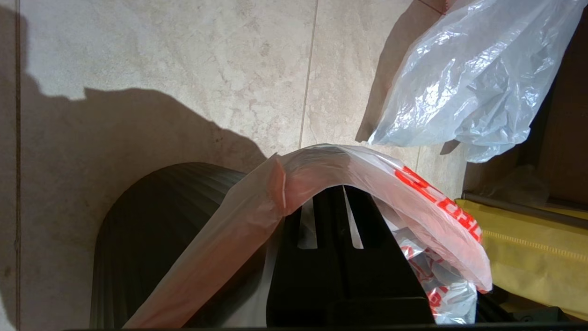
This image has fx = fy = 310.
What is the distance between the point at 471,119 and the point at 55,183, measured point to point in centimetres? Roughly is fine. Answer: about 62 cm
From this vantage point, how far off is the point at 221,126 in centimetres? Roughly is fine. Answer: about 37 cm
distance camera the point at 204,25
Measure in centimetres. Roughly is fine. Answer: about 34 cm
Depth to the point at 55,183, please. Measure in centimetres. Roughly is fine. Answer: about 28 cm
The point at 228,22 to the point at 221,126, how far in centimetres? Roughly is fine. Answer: about 12 cm
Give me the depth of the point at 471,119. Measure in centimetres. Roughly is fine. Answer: about 55 cm
